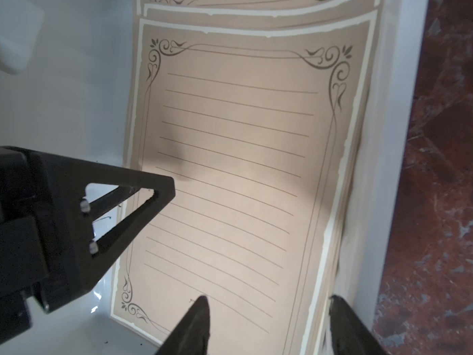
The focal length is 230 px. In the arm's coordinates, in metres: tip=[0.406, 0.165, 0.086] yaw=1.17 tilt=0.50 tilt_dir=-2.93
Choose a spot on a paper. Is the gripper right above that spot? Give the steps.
Paper: pixel (249, 102)
Where the gripper would land: (298, 248)
Offset right in the image ≈ -0.035 m
Offset up in the image ≈ 0.094 m
Image right, in the arm's axes = (cos(yaw), sin(yaw)) = (cos(1.17), sin(1.17)) = (0.390, 0.921)
Image up, in the arm's axes = (-sin(yaw), cos(yaw)) = (-0.921, 0.390)
Move = offset right × image right + offset up × image up = -0.035 × (0.390, 0.921) + 0.094 × (-0.921, 0.390) = (-0.100, 0.004) m
Goal = tip + move = (0.406, 0.165) + (-0.100, 0.004) = (0.306, 0.169) m
Distance to move = √((-0.100)² + 0.004²) = 0.100 m
Lined up (within 0.02 m)? 0.100 ≥ 0.02, so no
